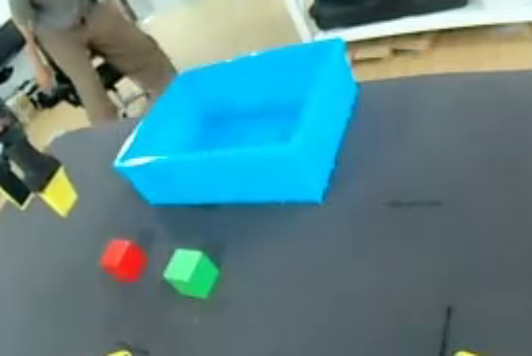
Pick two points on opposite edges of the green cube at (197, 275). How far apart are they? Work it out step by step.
Actual size: about 4.5 cm
Edges: (169, 261), (215, 284)
Size in the image = sqrt((215 - 169)^2 + (284 - 261)^2) = 51 px
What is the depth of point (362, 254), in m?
0.334
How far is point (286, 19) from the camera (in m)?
2.532
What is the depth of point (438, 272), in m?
0.298
